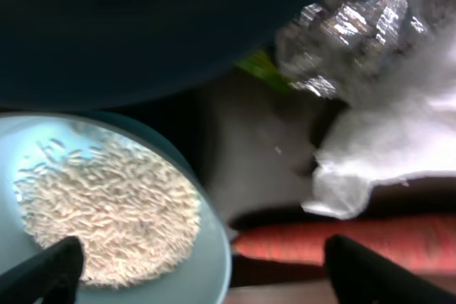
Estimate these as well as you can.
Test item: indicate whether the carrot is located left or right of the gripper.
right
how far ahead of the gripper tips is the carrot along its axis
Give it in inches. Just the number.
1.2
